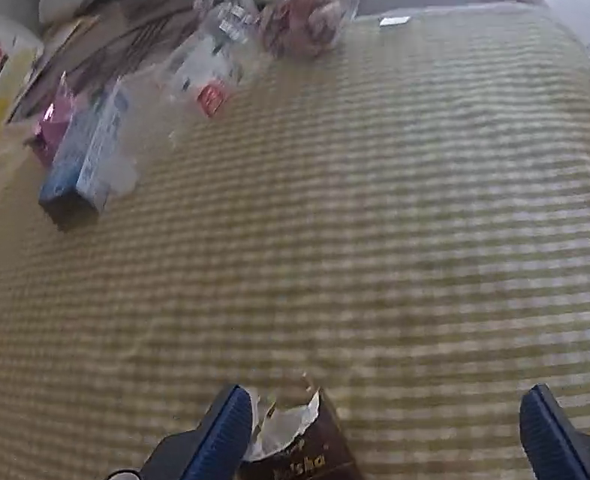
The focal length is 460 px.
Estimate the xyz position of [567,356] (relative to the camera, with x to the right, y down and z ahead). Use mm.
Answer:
(120, 51, 175)

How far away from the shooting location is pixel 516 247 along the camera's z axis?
0.703 feet

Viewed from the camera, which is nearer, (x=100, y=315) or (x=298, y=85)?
(x=100, y=315)

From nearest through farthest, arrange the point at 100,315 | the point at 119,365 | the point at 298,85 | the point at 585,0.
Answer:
the point at 119,365
the point at 100,315
the point at 298,85
the point at 585,0

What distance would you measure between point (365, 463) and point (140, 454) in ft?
0.411

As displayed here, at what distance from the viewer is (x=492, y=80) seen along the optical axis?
0.954 feet

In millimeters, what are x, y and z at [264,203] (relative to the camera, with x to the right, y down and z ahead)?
(-19, -23, 291)

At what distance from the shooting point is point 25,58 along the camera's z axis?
63.5 cm

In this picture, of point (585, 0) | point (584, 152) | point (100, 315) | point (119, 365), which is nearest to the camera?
point (584, 152)

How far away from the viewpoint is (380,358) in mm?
209

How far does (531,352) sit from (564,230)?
0.235 feet

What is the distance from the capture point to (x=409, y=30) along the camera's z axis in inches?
14.03

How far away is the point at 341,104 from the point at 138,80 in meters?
0.264

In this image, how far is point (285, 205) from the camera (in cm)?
28.4

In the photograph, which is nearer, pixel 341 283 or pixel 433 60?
pixel 341 283

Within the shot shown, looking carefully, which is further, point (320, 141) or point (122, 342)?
point (320, 141)

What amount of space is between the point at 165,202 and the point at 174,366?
0.420 feet

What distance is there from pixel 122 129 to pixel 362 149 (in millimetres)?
234

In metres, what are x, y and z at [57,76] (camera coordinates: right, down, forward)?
(-0.371, -0.248, 0.608)

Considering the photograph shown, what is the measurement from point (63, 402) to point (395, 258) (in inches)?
9.02

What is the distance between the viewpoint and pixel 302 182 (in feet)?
0.951

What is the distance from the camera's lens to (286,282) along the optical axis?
0.827ft

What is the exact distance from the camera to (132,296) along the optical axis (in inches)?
11.37
